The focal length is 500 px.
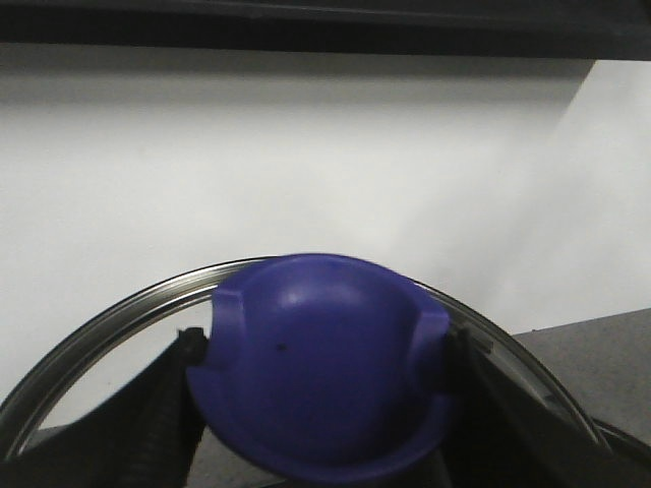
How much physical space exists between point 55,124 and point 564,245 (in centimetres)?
46.6

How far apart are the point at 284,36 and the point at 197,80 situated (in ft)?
0.27

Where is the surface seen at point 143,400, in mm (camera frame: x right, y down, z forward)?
(-29, 28, 80)

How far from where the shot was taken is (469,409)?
9.6cm

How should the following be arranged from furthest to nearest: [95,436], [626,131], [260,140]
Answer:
[626,131] > [260,140] > [95,436]

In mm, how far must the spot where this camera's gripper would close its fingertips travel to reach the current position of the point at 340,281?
21

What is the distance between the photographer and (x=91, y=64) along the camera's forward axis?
300mm

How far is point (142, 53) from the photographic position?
1.008ft

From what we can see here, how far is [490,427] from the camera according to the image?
8.6cm

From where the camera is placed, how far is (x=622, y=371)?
517 mm

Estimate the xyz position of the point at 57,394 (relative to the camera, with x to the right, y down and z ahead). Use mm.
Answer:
(-79, 50, 148)

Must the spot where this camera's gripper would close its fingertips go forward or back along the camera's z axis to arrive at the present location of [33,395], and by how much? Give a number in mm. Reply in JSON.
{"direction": "forward", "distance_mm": 26}

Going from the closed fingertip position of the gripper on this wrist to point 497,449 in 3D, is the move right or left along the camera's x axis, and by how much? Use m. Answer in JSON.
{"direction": "right", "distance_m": 0.029}

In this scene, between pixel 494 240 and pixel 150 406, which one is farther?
pixel 494 240

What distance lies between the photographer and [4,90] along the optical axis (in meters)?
0.29

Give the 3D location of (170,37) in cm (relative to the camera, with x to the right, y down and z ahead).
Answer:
(-7.8, -9.3, 25.3)

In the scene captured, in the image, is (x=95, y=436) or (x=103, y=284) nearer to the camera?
(x=95, y=436)

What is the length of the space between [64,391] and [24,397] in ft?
0.04

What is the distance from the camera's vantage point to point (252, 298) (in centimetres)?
11.5

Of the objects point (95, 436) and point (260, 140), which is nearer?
point (95, 436)

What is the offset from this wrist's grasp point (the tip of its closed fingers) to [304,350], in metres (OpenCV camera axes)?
(-0.004, -0.004, -0.002)

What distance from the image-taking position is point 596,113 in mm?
456

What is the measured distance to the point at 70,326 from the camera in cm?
37.0

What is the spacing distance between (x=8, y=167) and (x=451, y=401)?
0.31 meters

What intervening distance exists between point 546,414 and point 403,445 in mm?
26

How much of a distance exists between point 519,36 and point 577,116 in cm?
16.3

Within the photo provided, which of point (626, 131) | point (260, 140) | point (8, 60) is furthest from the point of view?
point (626, 131)
